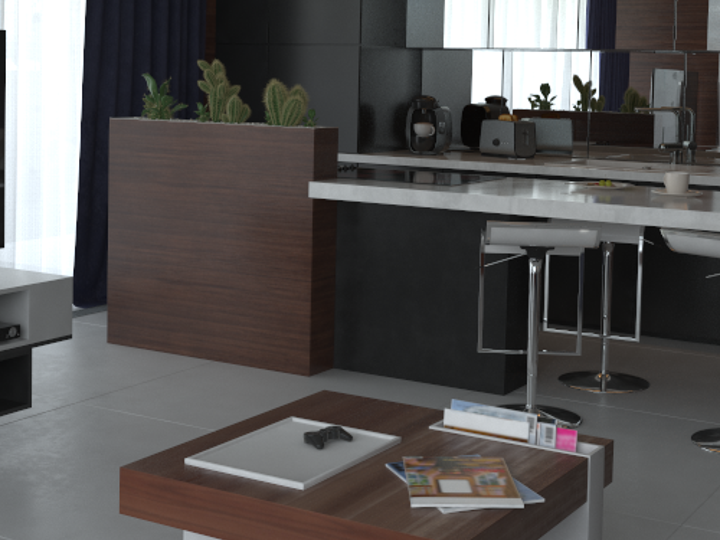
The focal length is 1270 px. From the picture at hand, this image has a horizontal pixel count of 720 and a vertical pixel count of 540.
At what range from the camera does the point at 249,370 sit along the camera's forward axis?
507 cm

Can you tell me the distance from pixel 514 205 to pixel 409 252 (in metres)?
0.61

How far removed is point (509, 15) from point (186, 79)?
176 centimetres

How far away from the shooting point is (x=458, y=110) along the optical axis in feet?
22.8

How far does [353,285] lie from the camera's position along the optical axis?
5043 mm

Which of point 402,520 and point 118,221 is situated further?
point 118,221

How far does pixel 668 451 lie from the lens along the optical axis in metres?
4.12

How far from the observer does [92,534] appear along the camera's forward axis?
3297mm

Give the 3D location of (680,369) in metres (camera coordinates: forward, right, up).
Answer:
(5.25, 1.31, -0.40)

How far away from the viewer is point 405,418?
315 cm

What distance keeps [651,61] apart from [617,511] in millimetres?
3373

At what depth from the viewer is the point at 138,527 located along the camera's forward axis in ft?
11.0

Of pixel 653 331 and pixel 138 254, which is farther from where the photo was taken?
pixel 653 331

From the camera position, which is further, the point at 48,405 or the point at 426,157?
the point at 426,157

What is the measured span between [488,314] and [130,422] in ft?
4.47

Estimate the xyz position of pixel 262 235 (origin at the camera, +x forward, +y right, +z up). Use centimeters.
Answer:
(502, -38, 14)

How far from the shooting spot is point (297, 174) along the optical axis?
491 centimetres

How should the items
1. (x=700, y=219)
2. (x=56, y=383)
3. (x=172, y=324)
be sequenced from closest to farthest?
(x=700, y=219)
(x=56, y=383)
(x=172, y=324)

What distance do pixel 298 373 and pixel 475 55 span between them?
2.56 metres

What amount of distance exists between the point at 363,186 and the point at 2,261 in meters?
2.07

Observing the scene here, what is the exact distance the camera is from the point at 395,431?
3040 mm

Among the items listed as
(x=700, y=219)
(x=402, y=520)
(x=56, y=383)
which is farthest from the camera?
(x=56, y=383)

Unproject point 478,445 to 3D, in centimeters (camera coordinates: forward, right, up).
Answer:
(294, 27, -40)
